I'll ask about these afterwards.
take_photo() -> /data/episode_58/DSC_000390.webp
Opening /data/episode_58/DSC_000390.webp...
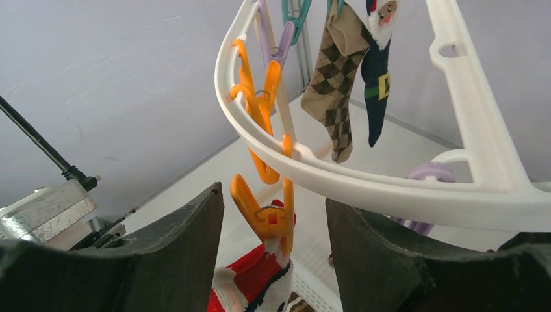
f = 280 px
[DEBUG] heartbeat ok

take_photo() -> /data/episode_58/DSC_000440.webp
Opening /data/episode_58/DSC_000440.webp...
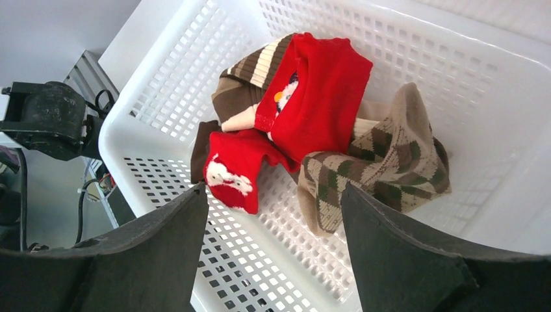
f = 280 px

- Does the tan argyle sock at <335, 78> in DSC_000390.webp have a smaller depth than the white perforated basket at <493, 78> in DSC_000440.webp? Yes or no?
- no
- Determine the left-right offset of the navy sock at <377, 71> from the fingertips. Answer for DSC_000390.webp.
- 129 mm right
